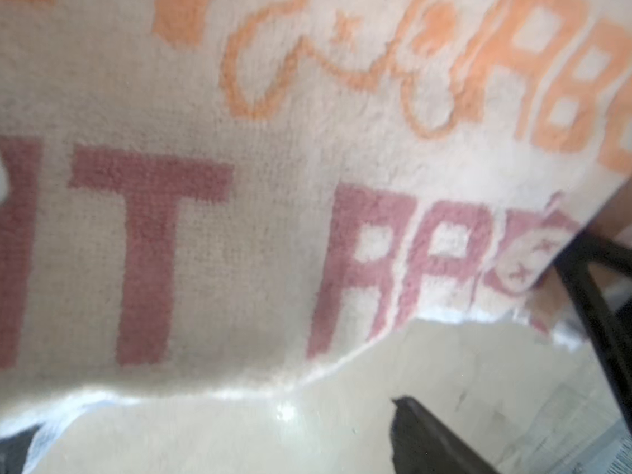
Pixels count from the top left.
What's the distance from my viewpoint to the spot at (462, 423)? Roughly 27.6 cm from the viewpoint.
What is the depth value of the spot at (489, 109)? Around 12.4 cm.
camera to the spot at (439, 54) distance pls Estimated at 10.6 cm.
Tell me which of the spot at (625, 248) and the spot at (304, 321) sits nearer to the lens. The spot at (304, 321) is closest.
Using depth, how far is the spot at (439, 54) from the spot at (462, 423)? roughly 23.3 cm
